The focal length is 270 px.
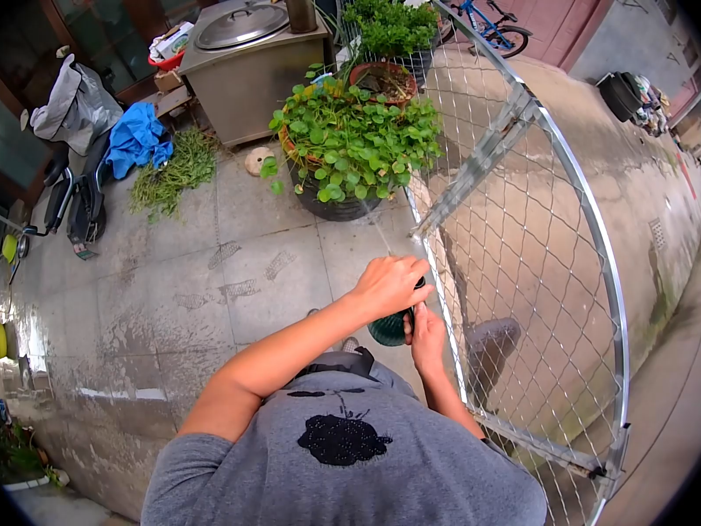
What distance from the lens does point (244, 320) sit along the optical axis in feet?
4.645

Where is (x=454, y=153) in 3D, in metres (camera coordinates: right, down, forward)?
(0.811, -0.835, 1.842)

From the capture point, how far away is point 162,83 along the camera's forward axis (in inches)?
53.74

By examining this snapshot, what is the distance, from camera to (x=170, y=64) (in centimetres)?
125.3

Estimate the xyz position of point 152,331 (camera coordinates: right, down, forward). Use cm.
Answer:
(-124.7, 45.9, 132.8)

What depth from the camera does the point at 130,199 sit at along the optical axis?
1.507 m

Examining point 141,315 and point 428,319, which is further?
point 141,315

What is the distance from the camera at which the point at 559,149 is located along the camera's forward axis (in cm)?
42.7

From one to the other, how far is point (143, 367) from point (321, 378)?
1.678 m

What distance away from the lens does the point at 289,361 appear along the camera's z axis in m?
0.341

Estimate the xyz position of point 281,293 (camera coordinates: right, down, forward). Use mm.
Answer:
(-388, 176, 1475)

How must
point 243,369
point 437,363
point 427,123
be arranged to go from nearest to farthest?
point 243,369
point 437,363
point 427,123

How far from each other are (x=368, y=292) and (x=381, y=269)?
40mm

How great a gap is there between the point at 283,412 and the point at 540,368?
2.484 ft

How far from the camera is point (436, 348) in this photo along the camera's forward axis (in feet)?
1.367

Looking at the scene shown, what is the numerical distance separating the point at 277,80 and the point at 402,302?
1330mm

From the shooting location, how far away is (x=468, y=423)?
374 mm

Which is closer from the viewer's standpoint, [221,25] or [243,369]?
[243,369]

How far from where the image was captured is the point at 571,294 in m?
1.706

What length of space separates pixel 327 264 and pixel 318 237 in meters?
0.172

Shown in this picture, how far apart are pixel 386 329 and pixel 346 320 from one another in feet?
0.628

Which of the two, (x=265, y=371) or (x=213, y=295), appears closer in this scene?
(x=265, y=371)

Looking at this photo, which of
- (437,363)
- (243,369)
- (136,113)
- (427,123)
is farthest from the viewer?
(136,113)
